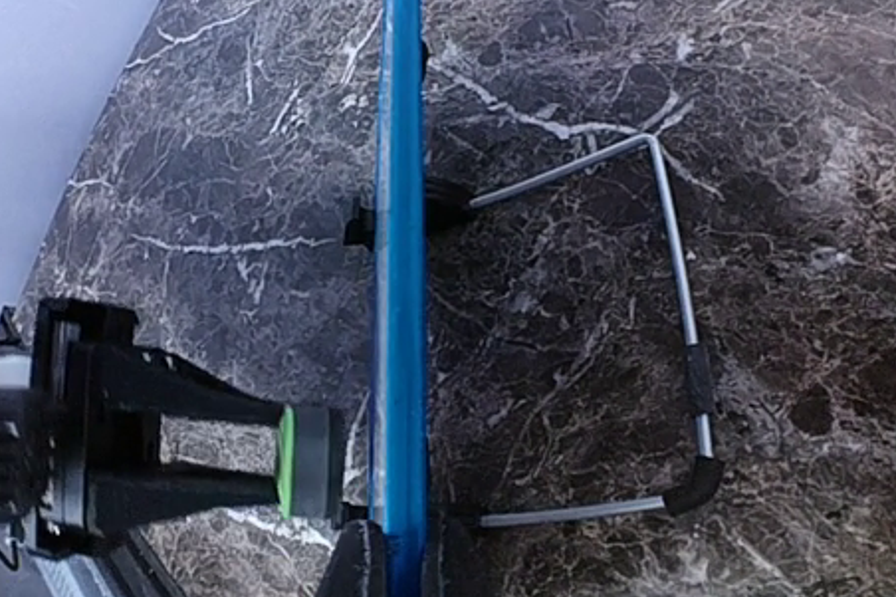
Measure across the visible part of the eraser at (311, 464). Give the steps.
Actual size ≈ 2.1 cm
Endpoints: (277, 462), (341, 467)
Size in the image = √((341 − 277)² + (467 − 462)²) = 64 px
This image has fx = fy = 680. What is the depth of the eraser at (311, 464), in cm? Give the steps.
Distance from the camera = focal length × actual size / size in the image = 680 × 2.1 / 64 = 22.3 cm
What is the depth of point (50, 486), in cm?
20.7
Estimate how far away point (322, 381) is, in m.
0.358
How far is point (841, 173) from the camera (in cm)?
22.0
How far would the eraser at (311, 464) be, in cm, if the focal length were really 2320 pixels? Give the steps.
Distance from the camera = focal length × actual size / size in the image = 2320 × 2.1 / 64 = 76.1 cm
